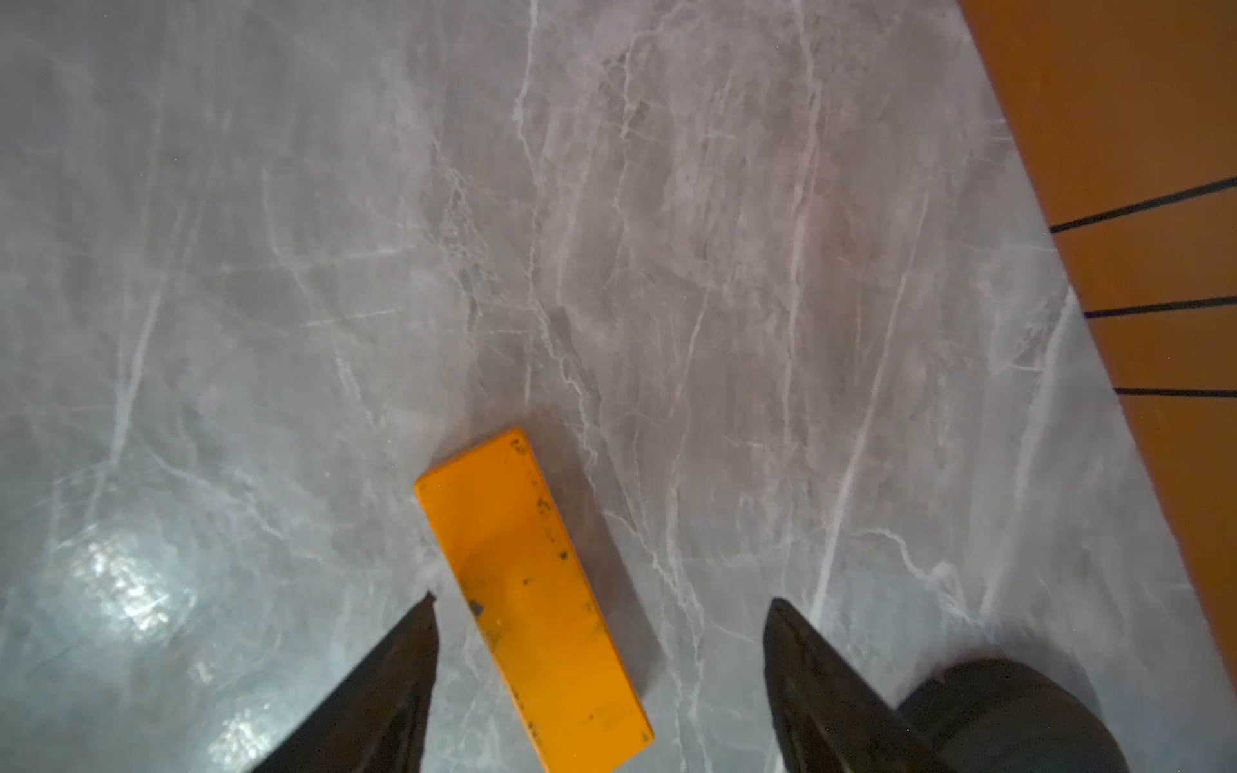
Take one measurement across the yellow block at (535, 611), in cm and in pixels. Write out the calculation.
Real span ≈ 2.8 cm
Edges: (483, 636), (589, 587)
Apparent span = √((589 - 483)² + (636 - 587)²) = 117 px
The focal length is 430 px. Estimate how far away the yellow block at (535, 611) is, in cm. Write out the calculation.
Depth = focal length · real span / apparent span = 430 · 2.8 / 117 = 10.3 cm
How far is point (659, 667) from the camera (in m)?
0.131
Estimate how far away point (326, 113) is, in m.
0.110
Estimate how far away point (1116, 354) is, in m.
0.172
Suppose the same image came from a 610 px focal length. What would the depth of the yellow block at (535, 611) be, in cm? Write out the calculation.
Depth = focal length · real span / apparent span = 610 · 2.8 / 117 = 14.6 cm
